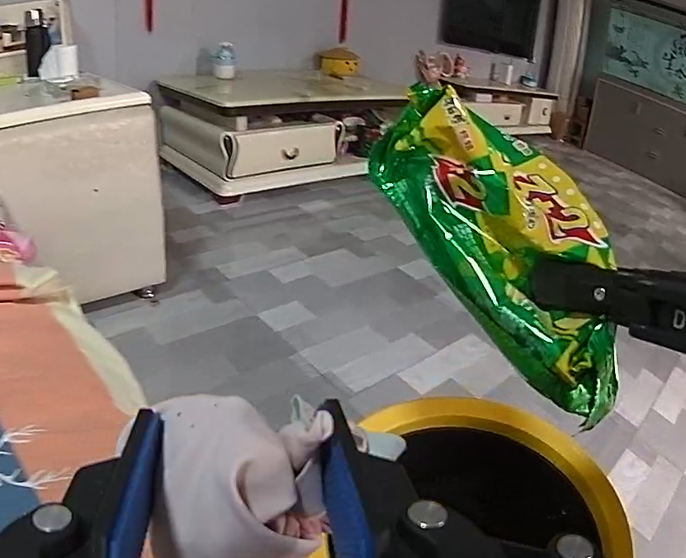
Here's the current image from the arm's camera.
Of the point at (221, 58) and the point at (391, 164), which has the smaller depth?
the point at (391, 164)
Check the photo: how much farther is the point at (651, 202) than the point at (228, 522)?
3.37 m
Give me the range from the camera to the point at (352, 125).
2.56 m
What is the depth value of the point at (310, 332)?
1.44 m
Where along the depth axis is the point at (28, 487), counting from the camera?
0.32 m
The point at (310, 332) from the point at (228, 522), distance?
1.35 m
